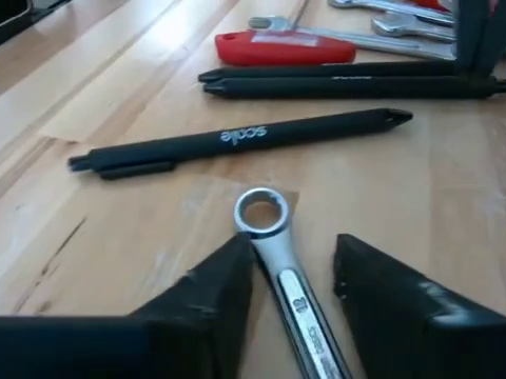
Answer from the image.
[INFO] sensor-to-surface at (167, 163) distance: 5.1 inches
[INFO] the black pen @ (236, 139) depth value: 5.2 inches
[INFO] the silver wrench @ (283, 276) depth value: 3.6 inches
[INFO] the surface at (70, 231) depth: 4.6 inches
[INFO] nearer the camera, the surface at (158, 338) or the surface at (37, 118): the surface at (158, 338)
